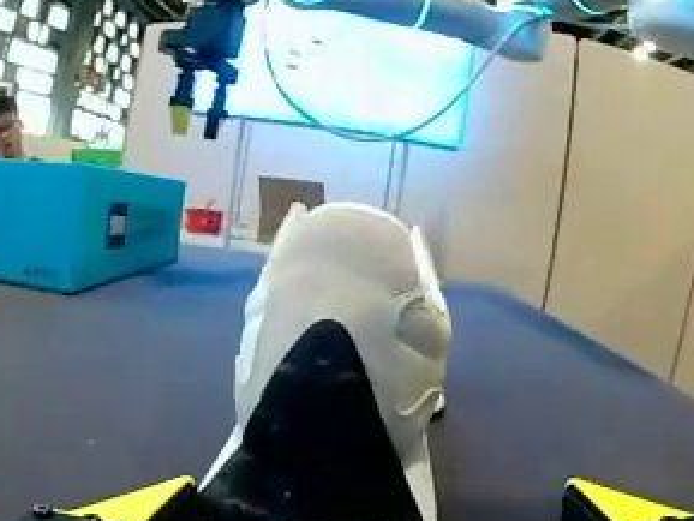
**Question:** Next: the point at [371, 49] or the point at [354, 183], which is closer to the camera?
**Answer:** point at [371, 49]

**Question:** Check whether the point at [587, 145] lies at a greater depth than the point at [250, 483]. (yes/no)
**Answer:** yes

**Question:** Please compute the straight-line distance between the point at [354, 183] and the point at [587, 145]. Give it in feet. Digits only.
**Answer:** 3.6

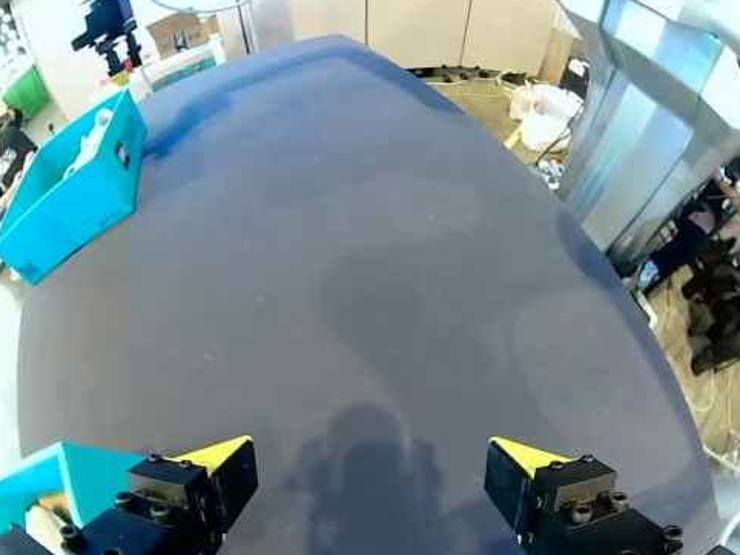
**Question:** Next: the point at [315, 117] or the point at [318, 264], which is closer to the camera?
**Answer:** point at [318, 264]

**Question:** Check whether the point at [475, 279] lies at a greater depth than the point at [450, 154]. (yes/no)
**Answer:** no

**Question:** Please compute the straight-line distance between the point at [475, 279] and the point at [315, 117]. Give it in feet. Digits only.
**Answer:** 1.4

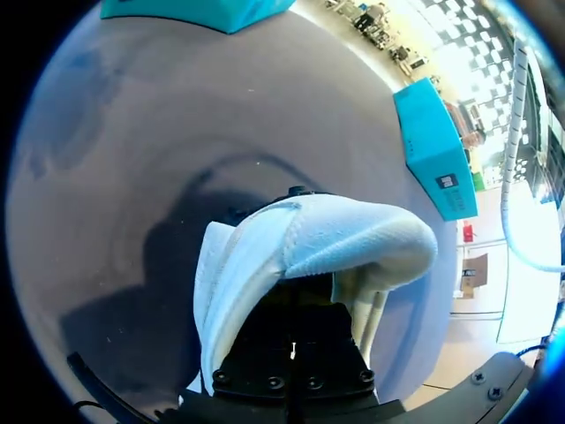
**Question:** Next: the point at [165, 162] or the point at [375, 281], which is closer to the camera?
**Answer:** point at [375, 281]

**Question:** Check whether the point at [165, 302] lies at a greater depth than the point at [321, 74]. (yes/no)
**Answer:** no

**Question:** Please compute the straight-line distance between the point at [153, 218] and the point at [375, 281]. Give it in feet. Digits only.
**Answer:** 0.5

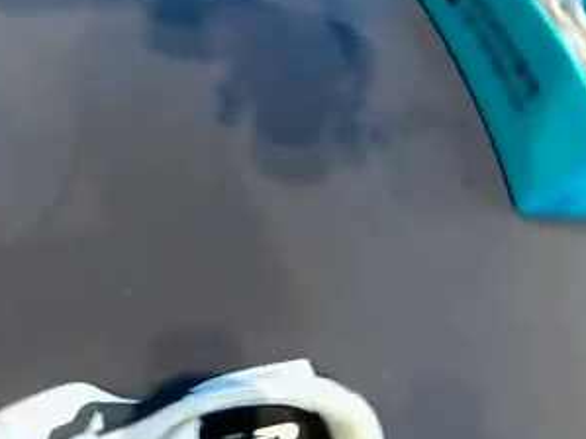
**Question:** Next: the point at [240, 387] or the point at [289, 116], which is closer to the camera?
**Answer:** point at [240, 387]

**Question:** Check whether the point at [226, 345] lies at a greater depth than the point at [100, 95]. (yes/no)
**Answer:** no

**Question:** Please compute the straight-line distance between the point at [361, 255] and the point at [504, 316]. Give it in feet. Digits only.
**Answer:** 0.5

